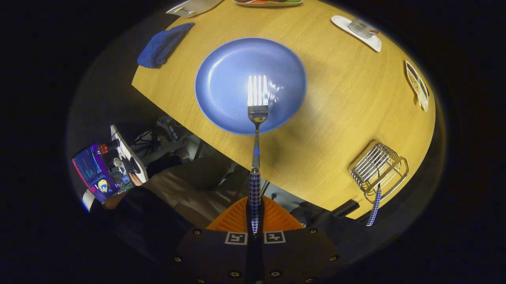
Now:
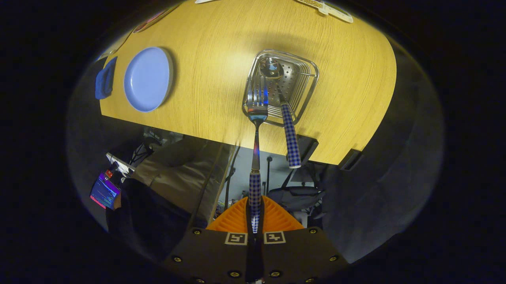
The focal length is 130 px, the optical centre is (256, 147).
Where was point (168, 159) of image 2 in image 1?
[196, 177]
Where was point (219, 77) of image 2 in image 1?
[343, 134]
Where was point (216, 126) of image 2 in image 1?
[302, 178]
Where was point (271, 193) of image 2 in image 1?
hidden
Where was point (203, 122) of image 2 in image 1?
[291, 169]
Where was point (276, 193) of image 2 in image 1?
hidden
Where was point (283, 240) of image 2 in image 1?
on the gripper
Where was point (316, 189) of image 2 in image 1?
hidden
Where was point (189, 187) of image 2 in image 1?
hidden
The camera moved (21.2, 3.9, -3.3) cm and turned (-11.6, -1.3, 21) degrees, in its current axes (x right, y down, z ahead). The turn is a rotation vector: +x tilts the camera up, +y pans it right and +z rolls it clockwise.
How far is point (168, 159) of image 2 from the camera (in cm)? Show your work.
Same point in image 1: (196, 177)
Lens distortion: too large to triangulate
Depth by eye ≈ 44.9 cm
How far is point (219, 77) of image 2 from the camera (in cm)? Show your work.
Same point in image 1: (343, 134)
Lens distortion: too large to triangulate
Depth by eye ≈ 21.5 cm
